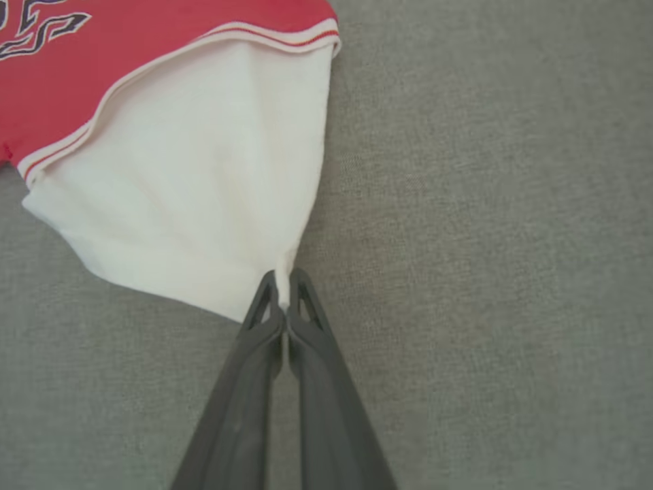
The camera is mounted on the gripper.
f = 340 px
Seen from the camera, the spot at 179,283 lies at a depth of 13.7 centimetres.
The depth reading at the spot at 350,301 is 14.0 centimetres.
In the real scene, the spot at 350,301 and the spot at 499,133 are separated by 10.0 centimetres, point to point.
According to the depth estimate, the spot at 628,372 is 13.0 centimetres from the camera.
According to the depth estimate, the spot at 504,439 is 12.7 centimetres from the camera.
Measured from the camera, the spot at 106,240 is 14.0 centimetres away.
